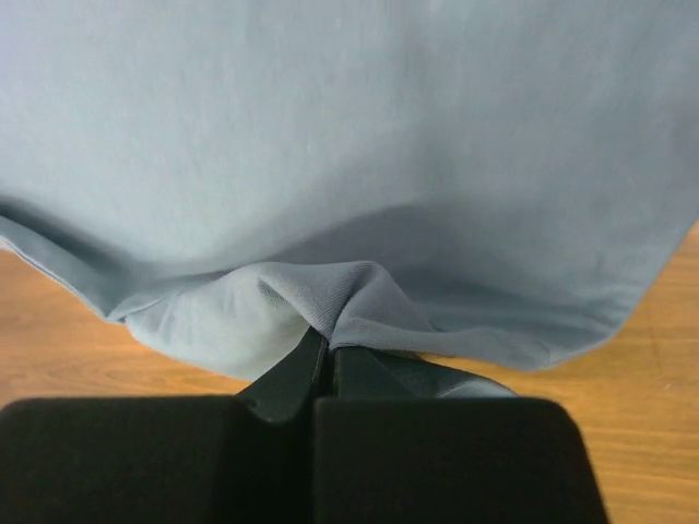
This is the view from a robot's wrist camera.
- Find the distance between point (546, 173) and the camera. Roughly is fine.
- Depth: 6 inches.
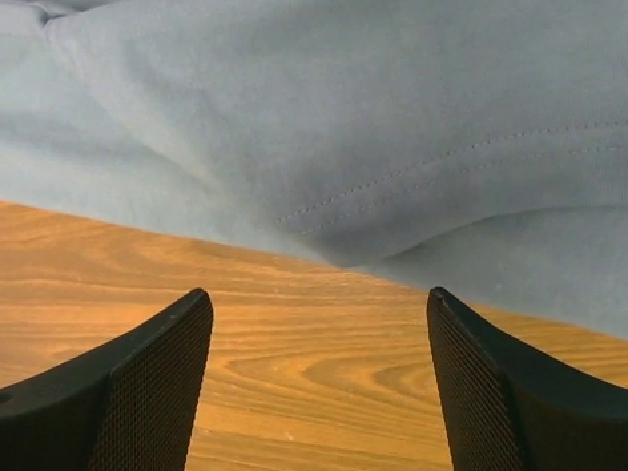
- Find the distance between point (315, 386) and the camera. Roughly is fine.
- Depth: 9 inches.
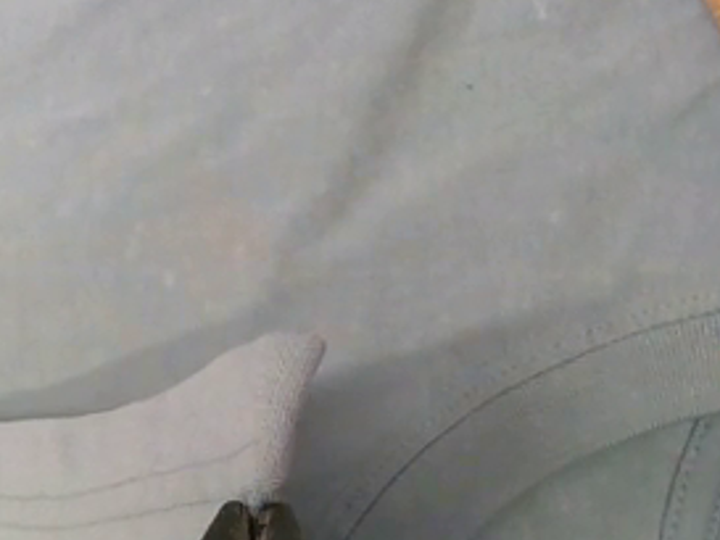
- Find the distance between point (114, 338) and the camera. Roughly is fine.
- Depth: 10 inches.
